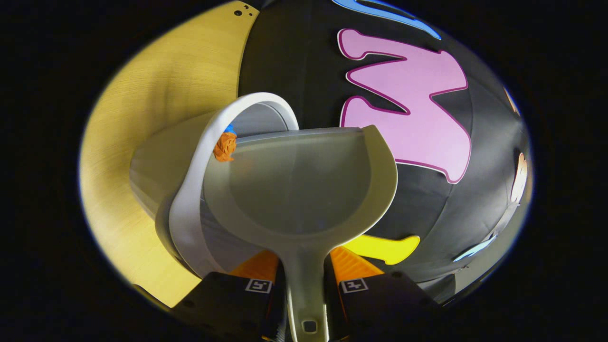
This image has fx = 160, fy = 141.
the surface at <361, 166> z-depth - 6.7 inches
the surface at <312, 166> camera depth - 6.9 inches
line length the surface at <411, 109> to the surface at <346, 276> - 14.3 inches
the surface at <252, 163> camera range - 6.9 inches
